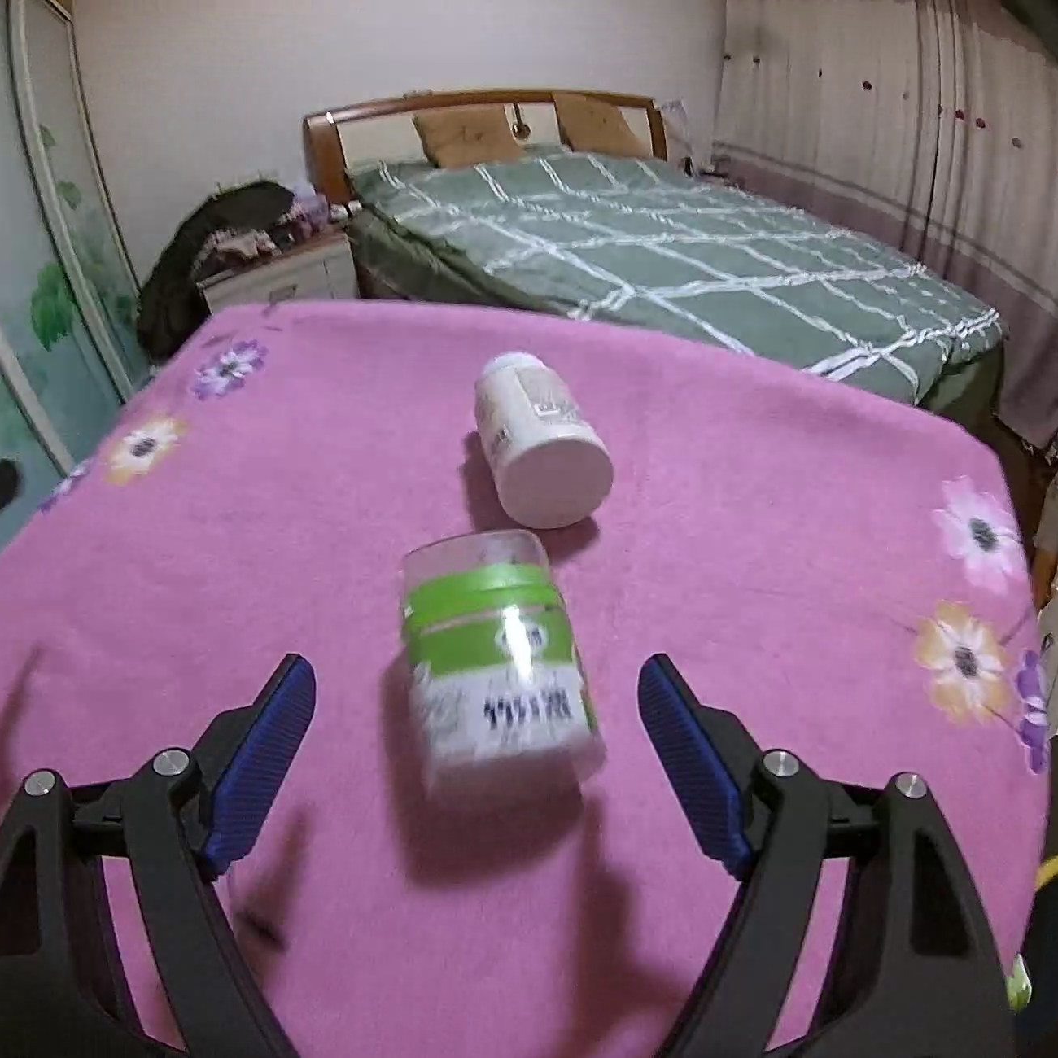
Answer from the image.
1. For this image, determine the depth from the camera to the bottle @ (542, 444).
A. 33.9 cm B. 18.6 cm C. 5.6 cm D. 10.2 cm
B. 18.6 cm
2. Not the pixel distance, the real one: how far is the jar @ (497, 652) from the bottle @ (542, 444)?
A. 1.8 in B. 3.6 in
B. 3.6 in
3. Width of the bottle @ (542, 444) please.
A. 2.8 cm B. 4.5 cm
B. 4.5 cm
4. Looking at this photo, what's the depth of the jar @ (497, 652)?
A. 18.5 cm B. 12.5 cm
B. 12.5 cm
